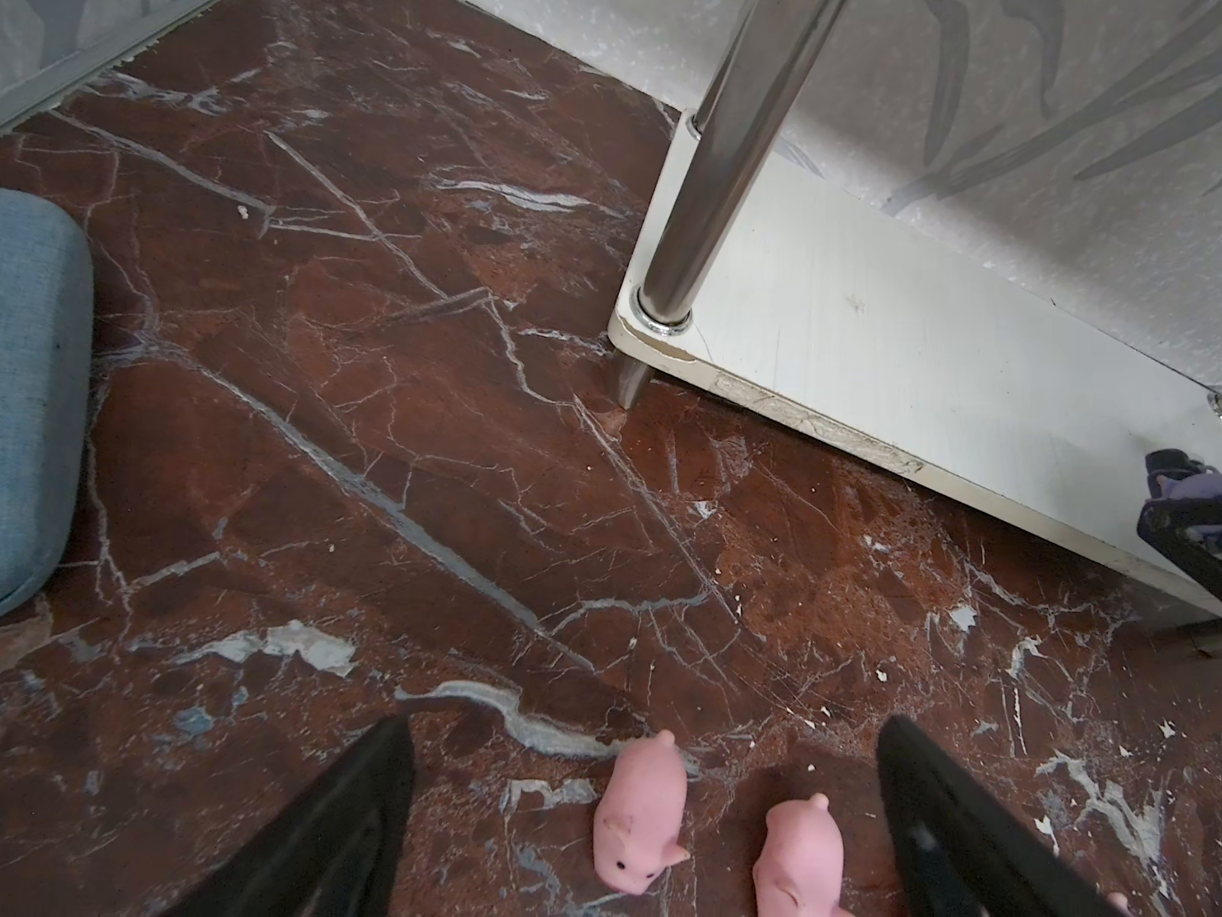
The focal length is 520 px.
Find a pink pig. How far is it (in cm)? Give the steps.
Location: (640, 810)
Edge pixels: (595, 814), (683, 811)
Size in the image = √((683 - 595)² + (814 - 811)²) = 88 px
Physical size ≈ 3.2 cm
Distance = focal length · physical size / size in the image = 520 · 3.2 / 88 = 18.9 cm
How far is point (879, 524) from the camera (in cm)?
32.0
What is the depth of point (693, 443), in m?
0.30
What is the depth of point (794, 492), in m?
0.31
